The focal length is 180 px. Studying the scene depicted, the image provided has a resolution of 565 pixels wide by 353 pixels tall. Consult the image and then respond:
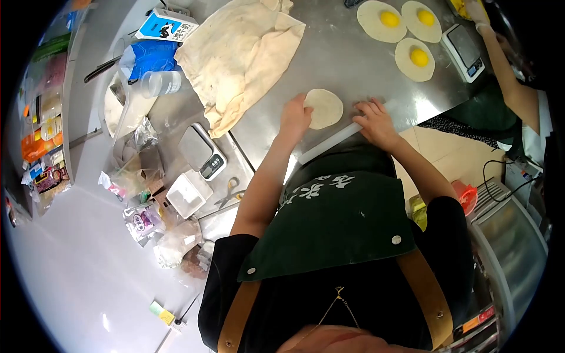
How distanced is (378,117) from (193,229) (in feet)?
2.927

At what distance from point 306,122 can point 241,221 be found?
256 millimetres

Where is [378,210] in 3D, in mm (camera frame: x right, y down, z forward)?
(126, 41, 206)

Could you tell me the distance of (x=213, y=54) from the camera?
1.399 feet

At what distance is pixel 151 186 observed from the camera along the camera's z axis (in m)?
0.701

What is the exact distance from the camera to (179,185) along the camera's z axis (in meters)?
0.749

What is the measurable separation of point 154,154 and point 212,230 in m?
0.476

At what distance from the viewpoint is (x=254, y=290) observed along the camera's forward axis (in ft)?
0.645

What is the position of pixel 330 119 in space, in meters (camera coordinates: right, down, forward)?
(0.130, -0.153, 0.438)

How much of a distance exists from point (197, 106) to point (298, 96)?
38.1 cm

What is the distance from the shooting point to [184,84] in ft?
1.706

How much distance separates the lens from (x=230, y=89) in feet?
1.592

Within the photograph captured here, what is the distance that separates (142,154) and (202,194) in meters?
0.387

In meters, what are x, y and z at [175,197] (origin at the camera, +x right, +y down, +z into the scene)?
(-0.493, 0.090, 0.738)

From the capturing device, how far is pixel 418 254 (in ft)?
0.465

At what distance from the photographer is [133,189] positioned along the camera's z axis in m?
0.568

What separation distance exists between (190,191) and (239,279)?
0.683 m

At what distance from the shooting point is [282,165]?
0.376 meters
